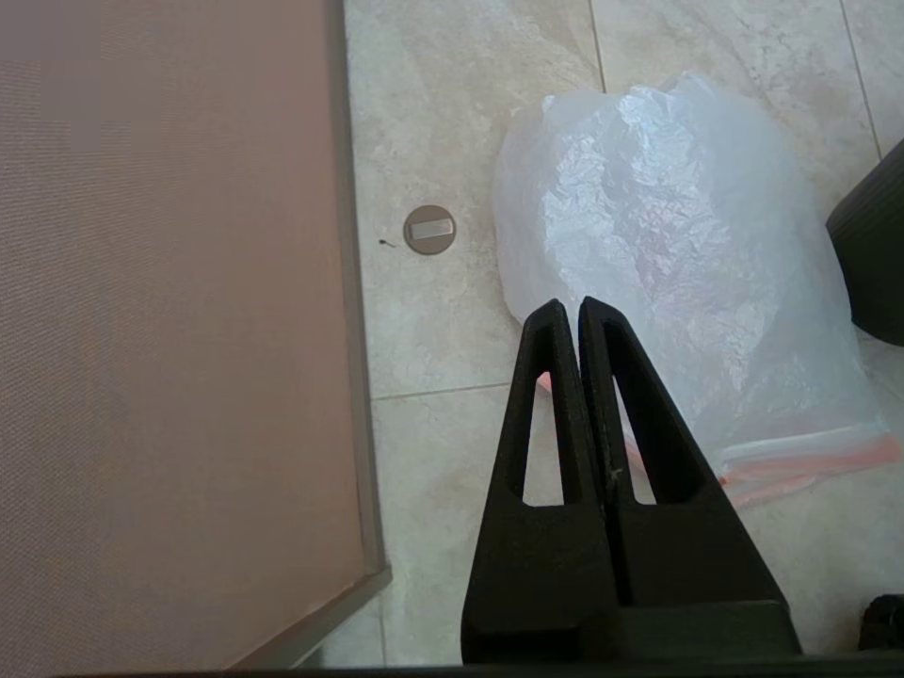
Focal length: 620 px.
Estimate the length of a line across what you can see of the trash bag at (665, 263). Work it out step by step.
Physical span ≈ 41.8 cm
Endpoints: (611, 95), (743, 502)
Apparent span = √((743 − 611)² + (502 − 95)²) = 428 px
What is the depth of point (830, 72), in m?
0.76
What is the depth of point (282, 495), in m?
0.42
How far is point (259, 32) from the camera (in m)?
0.48
